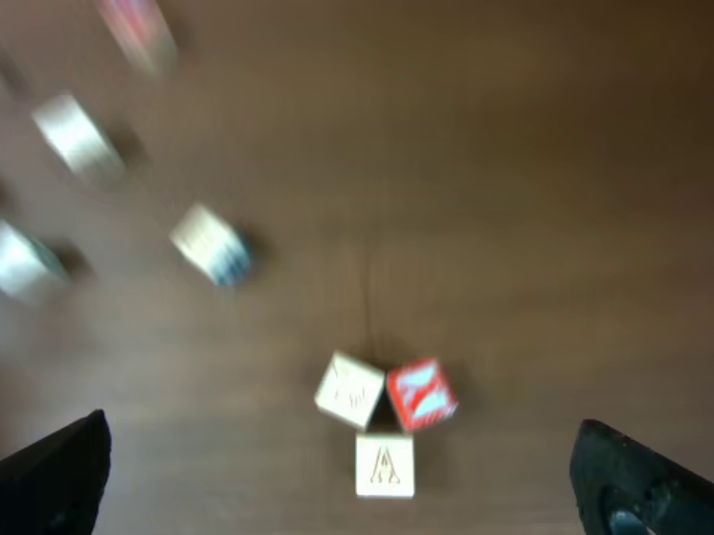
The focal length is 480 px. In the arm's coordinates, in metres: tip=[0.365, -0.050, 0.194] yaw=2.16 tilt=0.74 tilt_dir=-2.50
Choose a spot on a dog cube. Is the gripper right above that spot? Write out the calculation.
Dog cube: pixel (383, 451)
Where the gripper would land: (356, 428)
Error right in the image ≈ 0.014 m
Error up in the image ≈ -0.012 m
Image right, in the arm's axes = (cos(yaw), sin(yaw)) = (cos(2.16), sin(2.16)) = (-0.556, 0.831)
Image up, in the arm's axes = (-sin(yaw), cos(yaw)) = (-0.831, -0.556)
Move = error right * image right + error up * image up = 0.014 * (-0.556, 0.831) + (-0.012) * (-0.831, -0.556) = (0.002, 0.018) m
Target = tip + move = (0.365, -0.050) + (0.002, 0.018) = (0.367, -0.032) m
Length of the move = sqrt(0.002^2 + 0.018^2) = 0.018 m
Lined up (within 0.02 m)? 0.018 < 0.02, so yes
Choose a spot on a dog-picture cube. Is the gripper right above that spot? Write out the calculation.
Dog-picture cube: pixel (353, 381)
Where the gripper would land: (356, 428)
Error right in the image ≈ -0.001 m
Error up in the image ≈ 0.025 m
Image right, in the arm's axes = (cos(yaw), sin(yaw)) = (cos(2.16), sin(2.16)) = (-0.556, 0.831)
Image up, in the arm's axes = (-sin(yaw), cos(yaw)) = (-0.831, -0.556)
Move = error right * image right + error up * image up = -0.001 * (-0.556, 0.831) + 0.025 * (-0.831, -0.556) = (-0.020, -0.015) m
Target = tip + move = (0.365, -0.050) + (-0.020, -0.015) = (0.345, -0.065) m
Length of the move = sqrt((-0.020)^2 + (-0.015)^2) = 0.025 m
Lined up (within 0.02 m)? 0.025 >= 0.02, so no
